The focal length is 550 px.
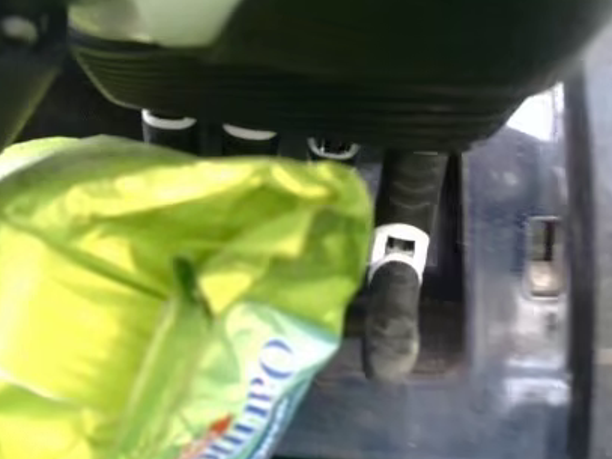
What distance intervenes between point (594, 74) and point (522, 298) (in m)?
0.077

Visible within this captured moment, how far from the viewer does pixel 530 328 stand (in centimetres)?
17.5

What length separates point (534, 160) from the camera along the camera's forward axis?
173 millimetres

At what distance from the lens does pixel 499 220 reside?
0.181 metres

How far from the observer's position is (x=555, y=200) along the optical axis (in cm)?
17.3

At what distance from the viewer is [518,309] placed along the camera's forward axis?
0.581 ft

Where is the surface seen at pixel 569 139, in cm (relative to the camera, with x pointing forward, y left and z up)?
(16.3, -8.4, 2.9)

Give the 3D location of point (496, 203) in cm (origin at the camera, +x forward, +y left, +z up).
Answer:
(18.1, -6.5, 0.9)

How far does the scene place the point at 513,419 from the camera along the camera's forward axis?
0.176 m

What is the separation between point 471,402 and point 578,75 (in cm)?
11.4

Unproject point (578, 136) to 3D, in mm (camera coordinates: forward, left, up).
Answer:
(156, -84, 29)

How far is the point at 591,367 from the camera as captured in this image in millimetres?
149

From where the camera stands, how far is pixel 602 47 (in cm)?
14.7

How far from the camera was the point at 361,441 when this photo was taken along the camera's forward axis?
0.194 meters
